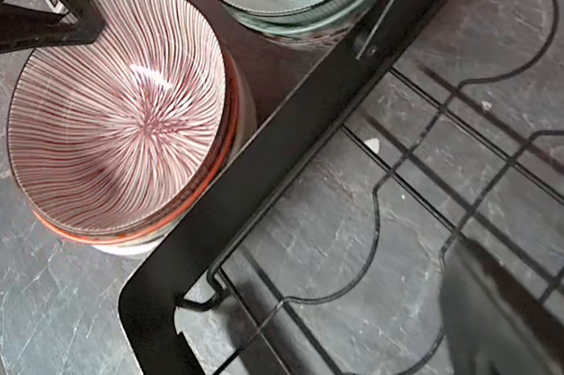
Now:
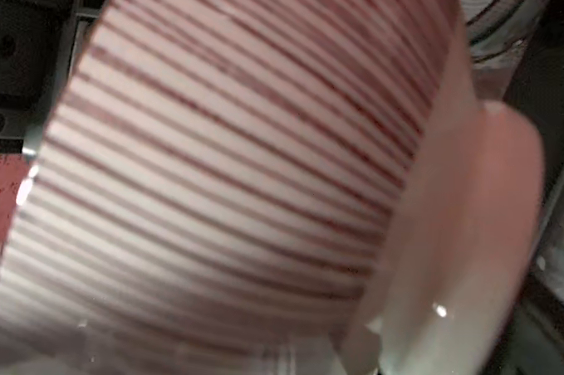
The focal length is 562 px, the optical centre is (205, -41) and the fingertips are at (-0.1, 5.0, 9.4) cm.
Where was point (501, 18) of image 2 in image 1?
[323, 15]
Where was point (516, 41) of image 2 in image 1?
[327, 35]
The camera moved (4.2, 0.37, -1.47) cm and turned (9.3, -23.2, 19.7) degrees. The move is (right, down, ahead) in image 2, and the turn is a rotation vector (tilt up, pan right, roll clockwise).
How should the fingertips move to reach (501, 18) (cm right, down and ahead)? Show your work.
Same point in image 1: (323, 15)
Lens distortion: small
Corrected for the turn = (323, 15) rotated by (-9.3, 23.2, -19.7) degrees = (637, 31)
Disparity in x = 637 − 501 = 136 px
Pixels from centre = 637 − 205 = 432 px
Depth = (focal length × move right − pixels from centre × move ahead) ÷ disparity = (562 × 4.2 − 432 × (-1.47)) ÷ 136 = (2360.4 − (-635.04)) ÷ 136 = 2995.44 ÷ 136 = 22.0 cm
Right of the camera = (x − centre x) × depth ÷ focal length = (501 − 205) × 22.0 ÷ 562 = 11.6 cm
Down from the camera = (y − centre y) × depth ÷ focal length = (18 − (-41)) × 22.0 ÷ 562 = 2.3 cm
Offset = (right, down, depth) − fingertips = (11.6, 2.3, 22.0) − (-0.1, 5.0, 9.4) = (11.7, -2.7, 12.6) cm
Between the fingers? no
